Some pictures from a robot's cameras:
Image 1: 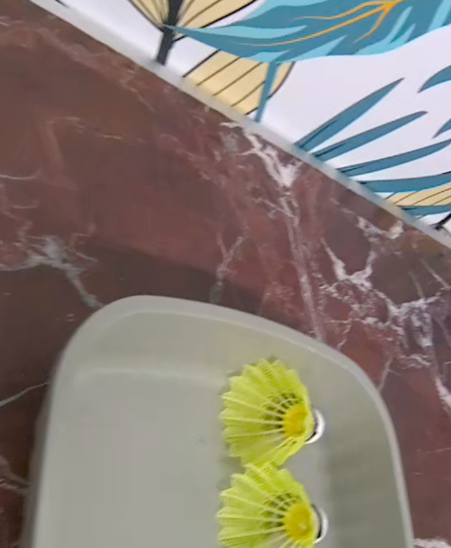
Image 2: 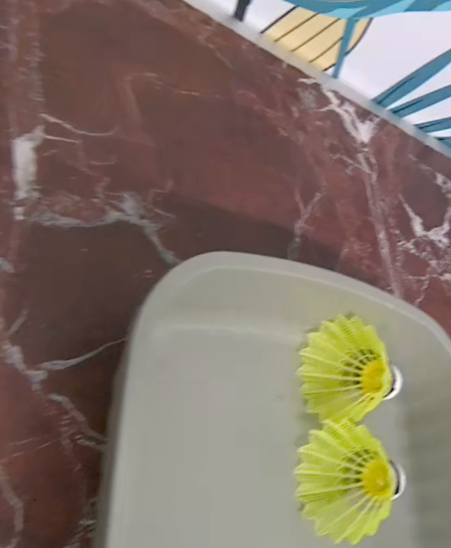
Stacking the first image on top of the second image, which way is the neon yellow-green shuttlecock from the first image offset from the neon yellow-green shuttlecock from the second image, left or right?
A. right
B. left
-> B
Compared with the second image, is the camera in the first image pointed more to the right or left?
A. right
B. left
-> A
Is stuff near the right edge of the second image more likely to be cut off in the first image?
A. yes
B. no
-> B
